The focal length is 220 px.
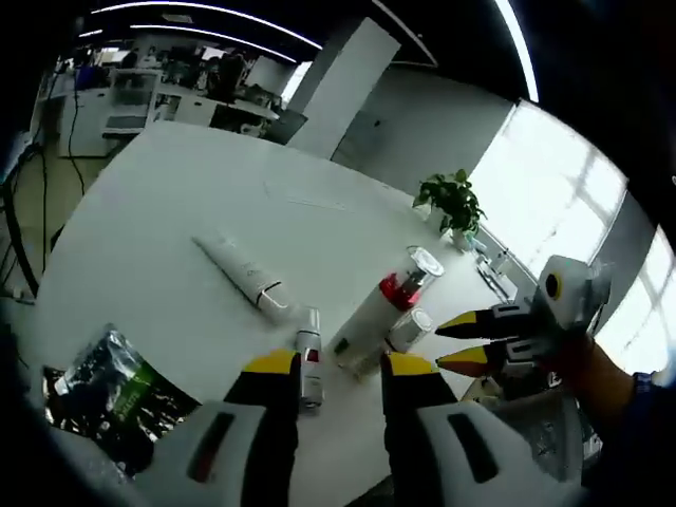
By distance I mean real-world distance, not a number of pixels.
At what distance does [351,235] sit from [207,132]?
28.62 inches

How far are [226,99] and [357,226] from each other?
2221 mm

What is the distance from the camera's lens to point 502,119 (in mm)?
1881

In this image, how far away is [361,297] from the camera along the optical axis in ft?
1.256

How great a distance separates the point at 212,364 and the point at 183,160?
1.720 ft

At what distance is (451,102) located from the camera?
2395 mm

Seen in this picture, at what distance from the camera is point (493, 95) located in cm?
190.9

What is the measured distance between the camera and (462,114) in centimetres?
229.2

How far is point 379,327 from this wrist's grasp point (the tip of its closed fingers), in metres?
0.095

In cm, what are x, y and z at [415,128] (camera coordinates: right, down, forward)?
(109.8, -187.3, 283.6)

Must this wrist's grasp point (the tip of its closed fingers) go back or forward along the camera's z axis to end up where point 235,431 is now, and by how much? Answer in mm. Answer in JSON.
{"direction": "back", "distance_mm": 76}

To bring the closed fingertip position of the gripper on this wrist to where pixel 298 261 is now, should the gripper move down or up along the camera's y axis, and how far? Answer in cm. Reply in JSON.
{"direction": "up", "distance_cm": 3.7}

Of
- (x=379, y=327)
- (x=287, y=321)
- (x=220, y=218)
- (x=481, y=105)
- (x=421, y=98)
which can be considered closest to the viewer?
(x=379, y=327)

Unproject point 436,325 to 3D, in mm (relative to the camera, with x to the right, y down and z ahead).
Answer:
(201, 153, 427)

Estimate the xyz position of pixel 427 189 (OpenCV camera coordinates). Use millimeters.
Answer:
(471, -354, 1140)

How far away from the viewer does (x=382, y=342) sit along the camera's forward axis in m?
0.215

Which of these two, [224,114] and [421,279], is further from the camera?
[224,114]

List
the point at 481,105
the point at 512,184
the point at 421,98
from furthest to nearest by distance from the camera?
1. the point at 421,98
2. the point at 481,105
3. the point at 512,184

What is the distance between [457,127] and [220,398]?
10.894 feet

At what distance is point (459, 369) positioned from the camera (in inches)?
6.50

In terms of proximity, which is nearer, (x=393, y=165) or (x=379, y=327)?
(x=379, y=327)

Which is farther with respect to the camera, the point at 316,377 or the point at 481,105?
the point at 481,105

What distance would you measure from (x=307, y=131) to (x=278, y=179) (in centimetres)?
242.9

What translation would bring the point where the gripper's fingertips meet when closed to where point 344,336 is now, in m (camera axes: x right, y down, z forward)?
(0.005, 0.042, 0.113)

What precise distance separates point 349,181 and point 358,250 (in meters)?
0.606

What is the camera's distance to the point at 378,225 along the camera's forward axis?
2.359 feet

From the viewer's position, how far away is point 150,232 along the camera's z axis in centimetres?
23.8
